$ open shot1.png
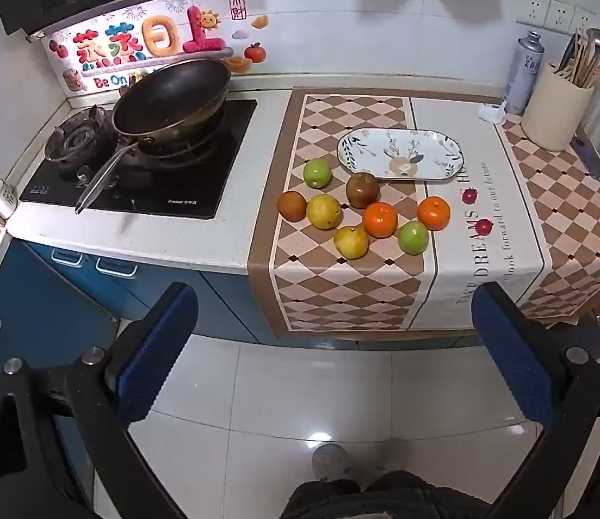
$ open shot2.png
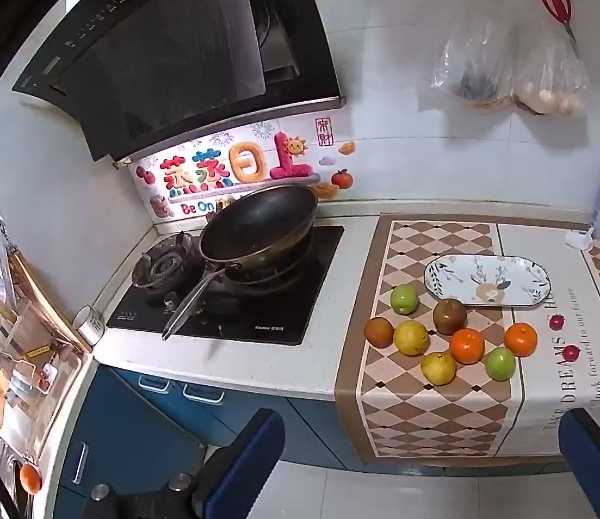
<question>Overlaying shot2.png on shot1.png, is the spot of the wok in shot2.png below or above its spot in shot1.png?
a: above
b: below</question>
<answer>b: below</answer>
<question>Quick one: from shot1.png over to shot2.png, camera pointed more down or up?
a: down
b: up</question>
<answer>b: up</answer>
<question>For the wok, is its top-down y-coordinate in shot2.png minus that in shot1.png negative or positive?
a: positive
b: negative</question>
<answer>a: positive</answer>
